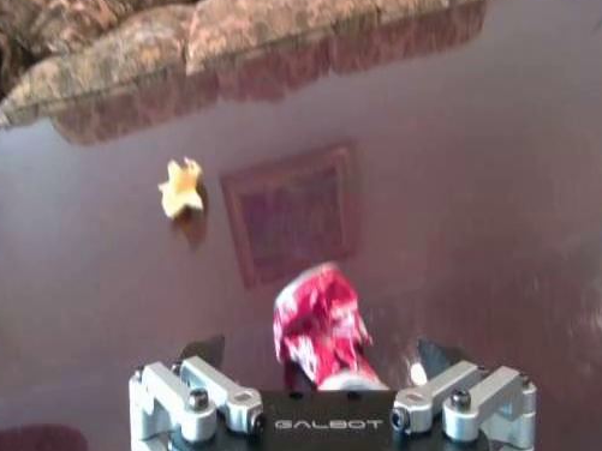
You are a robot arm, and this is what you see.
How far from the red wrapper located at (320, 325) is the point at (72, 326) in cm? No need to be exact. Spell it out.
Answer:
Twenty-four centimetres
whether the point at (72, 326) is farther from the viewer than the point at (270, 371)
(Y/N)
Answer:
Y
Give the depth of the point at (125, 38) relative to the camera. In cm, please. No need to be exact. Spell it out.
Answer:
One hundred seventeen centimetres
Need depth of the red wrapper located at (320, 325) from the camera. In cm, please. No need to be exact. Spell it out.
Answer:
Twenty-seven centimetres
Which lies at a shorter distance from the camera: the point at (121, 428) or the point at (234, 148)?
Answer:
The point at (121, 428)
What depth would a depth sensor at the camera report for the point at (186, 433) in cm? No need to be exact. Spell it out.
Answer:
Thirteen centimetres
